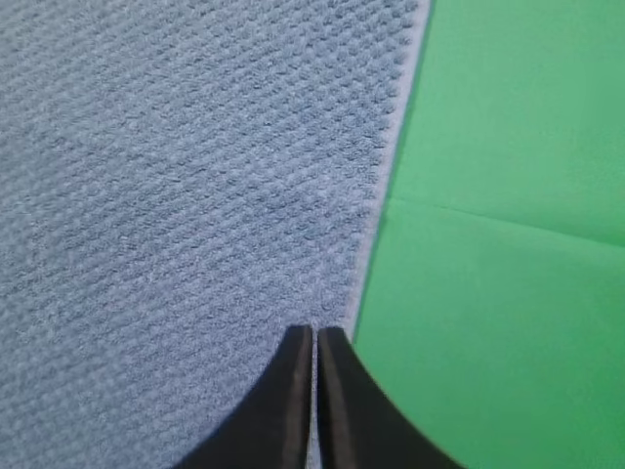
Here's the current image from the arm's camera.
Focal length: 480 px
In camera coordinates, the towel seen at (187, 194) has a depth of 260 mm.
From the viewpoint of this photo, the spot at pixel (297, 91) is 257 mm away.
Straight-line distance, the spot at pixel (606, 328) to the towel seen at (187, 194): 218 mm.
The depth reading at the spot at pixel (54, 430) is 261 mm.
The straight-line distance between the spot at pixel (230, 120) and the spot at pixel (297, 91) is 39 mm.
